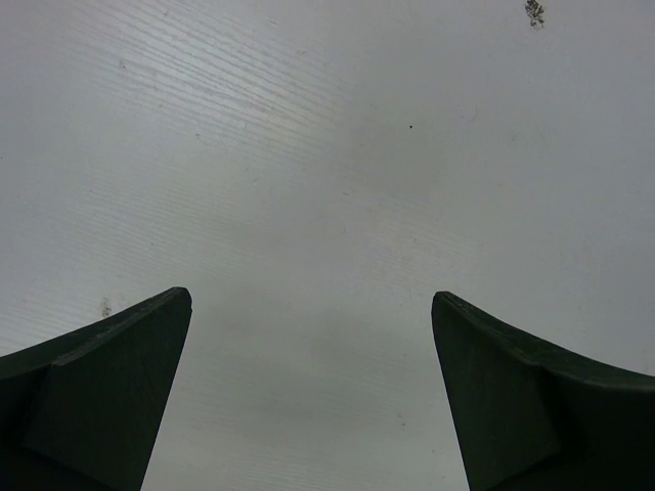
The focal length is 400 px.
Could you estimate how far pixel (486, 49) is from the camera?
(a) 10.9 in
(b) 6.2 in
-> a
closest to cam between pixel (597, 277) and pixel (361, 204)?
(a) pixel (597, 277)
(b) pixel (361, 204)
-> b
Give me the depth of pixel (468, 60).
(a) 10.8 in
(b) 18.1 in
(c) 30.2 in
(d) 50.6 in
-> a
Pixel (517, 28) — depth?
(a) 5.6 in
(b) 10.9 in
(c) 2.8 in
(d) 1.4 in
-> b
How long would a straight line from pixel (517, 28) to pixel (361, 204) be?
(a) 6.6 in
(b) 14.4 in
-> a
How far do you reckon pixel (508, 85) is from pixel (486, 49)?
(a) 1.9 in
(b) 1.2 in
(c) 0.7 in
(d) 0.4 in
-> b
